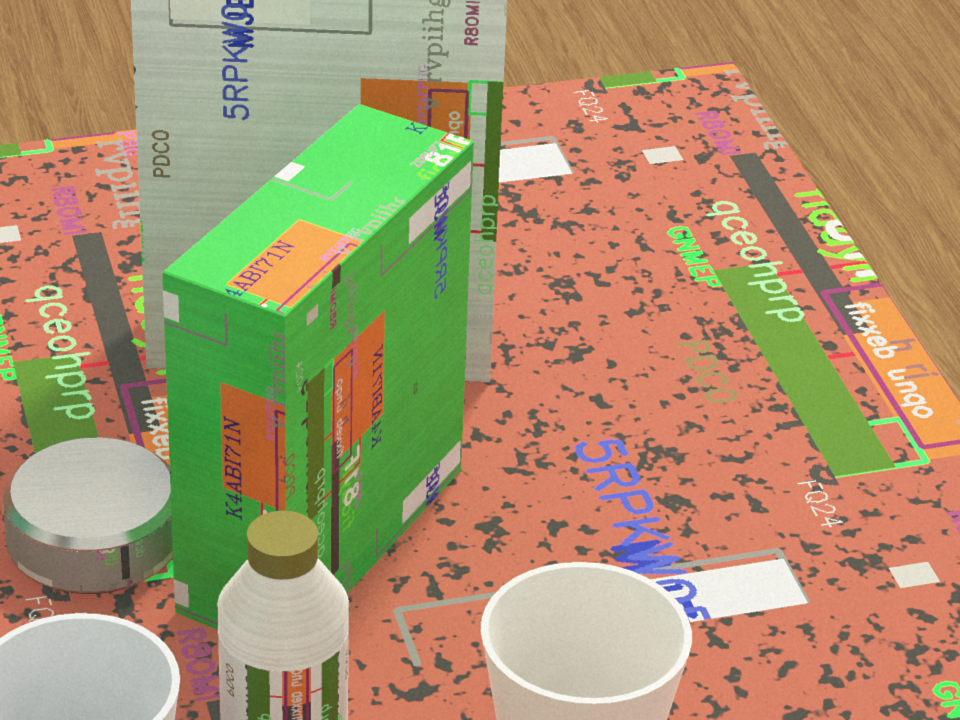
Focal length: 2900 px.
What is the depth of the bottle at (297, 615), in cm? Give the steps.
Real size: about 5.5 cm
Endpoints: (218, 615), (348, 615)
Size in the image = 348 - 218 = 130 px
Distance = focal length * real size / size in the image = 2900 * 5.5 / 130 = 122.7 cm
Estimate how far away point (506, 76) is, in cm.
349.5
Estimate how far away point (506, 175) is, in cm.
169.8
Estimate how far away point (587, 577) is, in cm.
129.0
